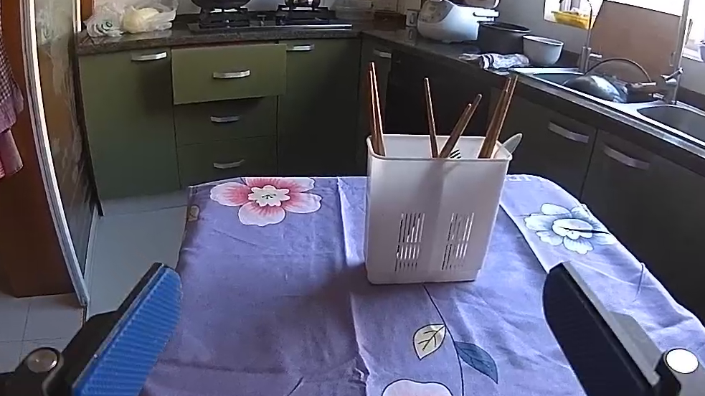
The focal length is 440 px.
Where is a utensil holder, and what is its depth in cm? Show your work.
Pixel: (434, 211)
Opposite edges: (366, 208), (497, 210)
Span in the image = sqrt((497 - 366)**2 + (210 - 208)**2) = 131 px
Real span ~ 13.8 cm
Depth = focal length * real span / span in the image = 440 * 13.8 / 131 = 46.4 cm
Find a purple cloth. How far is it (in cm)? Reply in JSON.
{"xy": [294, 366], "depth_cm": 35.7}
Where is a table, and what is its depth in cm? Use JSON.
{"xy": [294, 323], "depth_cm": 40.9}
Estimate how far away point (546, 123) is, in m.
1.10
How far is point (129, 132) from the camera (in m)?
1.70
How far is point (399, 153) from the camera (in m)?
0.47
